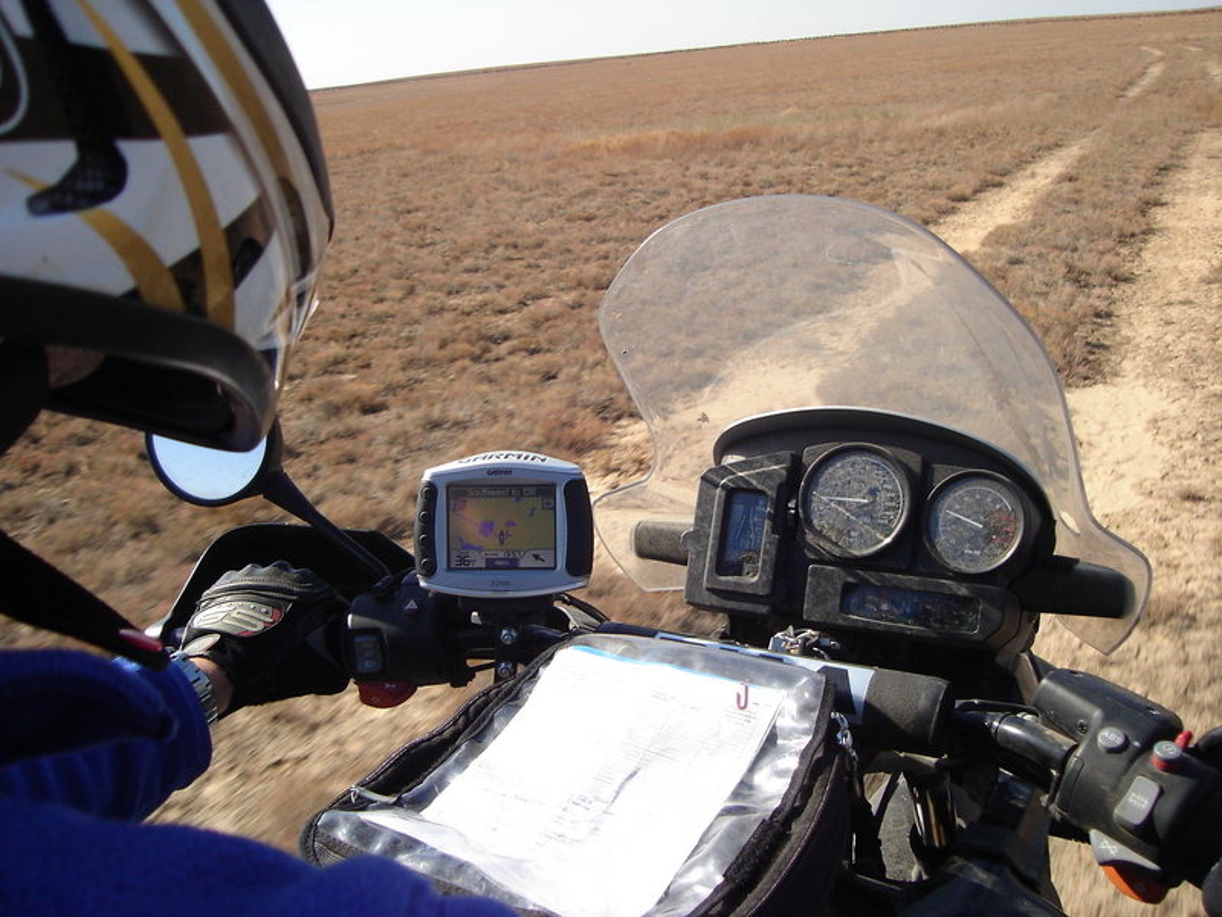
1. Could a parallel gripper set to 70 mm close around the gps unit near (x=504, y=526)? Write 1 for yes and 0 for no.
0
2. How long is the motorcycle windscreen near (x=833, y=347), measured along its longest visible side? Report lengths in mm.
About 465 mm.
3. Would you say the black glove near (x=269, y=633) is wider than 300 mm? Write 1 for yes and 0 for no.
0
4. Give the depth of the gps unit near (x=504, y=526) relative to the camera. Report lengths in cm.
About 95.7 cm.
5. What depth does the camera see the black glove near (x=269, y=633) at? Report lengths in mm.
About 964 mm.
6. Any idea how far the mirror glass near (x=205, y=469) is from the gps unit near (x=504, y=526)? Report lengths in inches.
About 9.7 in.
